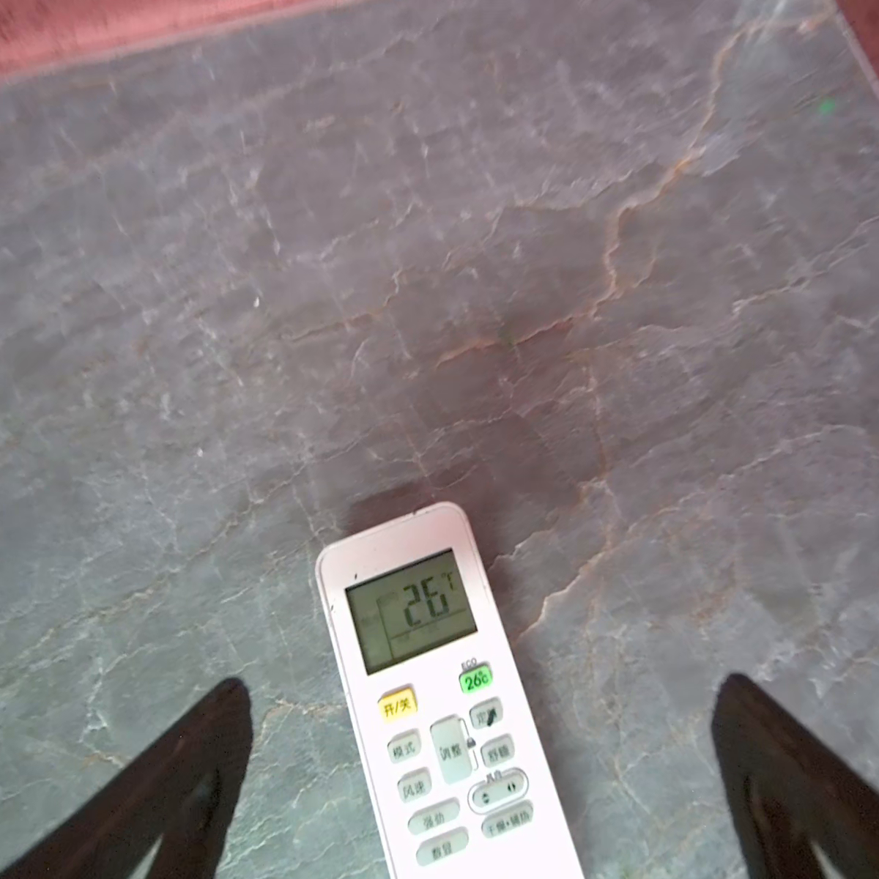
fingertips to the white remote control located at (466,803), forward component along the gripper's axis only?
26 millimetres
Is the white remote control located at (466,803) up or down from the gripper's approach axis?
down
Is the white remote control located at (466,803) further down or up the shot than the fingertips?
down
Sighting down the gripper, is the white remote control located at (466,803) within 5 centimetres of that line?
no
